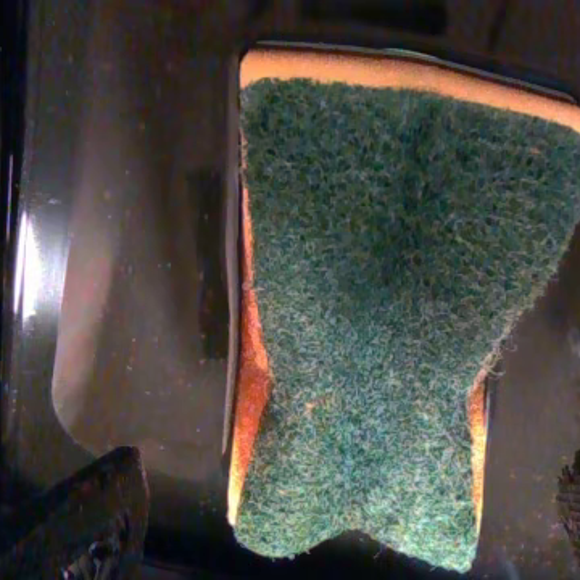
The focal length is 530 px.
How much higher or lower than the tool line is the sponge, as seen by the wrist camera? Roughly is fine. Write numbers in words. Fifty-seven millimetres up
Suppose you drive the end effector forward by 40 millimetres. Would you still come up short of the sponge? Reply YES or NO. NO
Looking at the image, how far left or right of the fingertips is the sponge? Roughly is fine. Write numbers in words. Eight millimetres right
